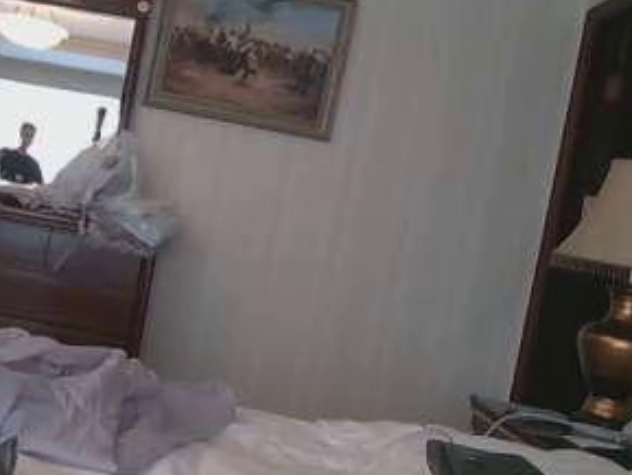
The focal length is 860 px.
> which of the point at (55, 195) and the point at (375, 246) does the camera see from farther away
point at (375, 246)
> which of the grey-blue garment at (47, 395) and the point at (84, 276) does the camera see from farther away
point at (84, 276)
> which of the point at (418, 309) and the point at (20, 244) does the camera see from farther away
point at (418, 309)
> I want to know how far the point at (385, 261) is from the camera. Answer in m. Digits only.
3.70
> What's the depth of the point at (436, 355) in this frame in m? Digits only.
3.73
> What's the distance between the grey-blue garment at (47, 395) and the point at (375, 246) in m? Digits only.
2.63
